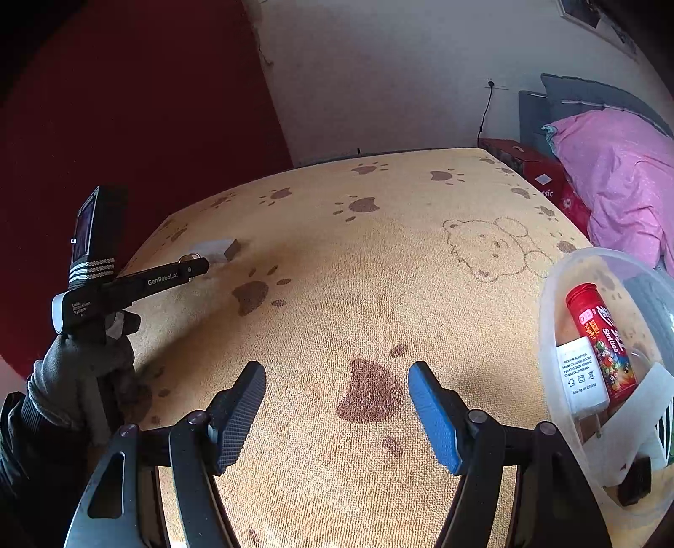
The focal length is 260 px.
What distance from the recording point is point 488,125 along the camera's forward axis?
1.14 m

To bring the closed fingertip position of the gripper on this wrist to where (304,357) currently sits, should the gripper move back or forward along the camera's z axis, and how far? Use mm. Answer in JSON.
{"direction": "forward", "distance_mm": 50}

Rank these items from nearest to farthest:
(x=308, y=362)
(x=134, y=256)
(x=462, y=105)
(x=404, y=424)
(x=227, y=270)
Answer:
(x=404, y=424) < (x=308, y=362) < (x=227, y=270) < (x=134, y=256) < (x=462, y=105)

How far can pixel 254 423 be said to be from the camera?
150 millimetres

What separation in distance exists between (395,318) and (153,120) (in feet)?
2.69

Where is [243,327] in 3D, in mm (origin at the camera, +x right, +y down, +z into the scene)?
(-81, 26, 212)

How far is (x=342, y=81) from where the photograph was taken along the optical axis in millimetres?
1132

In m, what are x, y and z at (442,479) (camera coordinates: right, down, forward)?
(0.055, 0.095, 0.104)

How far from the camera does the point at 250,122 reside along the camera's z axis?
3.300 feet

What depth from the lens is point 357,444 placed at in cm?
13.0

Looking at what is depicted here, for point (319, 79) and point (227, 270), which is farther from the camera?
point (319, 79)

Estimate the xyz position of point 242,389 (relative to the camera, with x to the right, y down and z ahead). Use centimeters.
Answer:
(-3.6, 3.5, 9.0)

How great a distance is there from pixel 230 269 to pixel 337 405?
0.673 feet

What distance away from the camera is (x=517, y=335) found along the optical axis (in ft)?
0.49

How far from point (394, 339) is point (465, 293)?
0.07 m

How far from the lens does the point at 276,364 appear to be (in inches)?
7.07

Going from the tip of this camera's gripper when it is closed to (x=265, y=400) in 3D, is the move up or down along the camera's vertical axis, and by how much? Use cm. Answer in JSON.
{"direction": "down", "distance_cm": 3.2}

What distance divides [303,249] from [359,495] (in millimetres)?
229

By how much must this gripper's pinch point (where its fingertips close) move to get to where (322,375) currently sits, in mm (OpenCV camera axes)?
(-12, 15, 37)

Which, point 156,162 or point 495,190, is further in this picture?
point 156,162

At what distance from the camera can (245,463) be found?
0.431 ft

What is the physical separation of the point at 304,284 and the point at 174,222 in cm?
46.6

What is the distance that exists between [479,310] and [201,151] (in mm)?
928

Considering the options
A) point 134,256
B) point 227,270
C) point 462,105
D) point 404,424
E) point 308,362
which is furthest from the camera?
point 462,105

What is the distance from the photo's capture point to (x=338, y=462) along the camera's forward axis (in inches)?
4.89

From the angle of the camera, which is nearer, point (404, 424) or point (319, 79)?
point (404, 424)

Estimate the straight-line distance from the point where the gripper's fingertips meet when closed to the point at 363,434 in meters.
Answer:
0.04
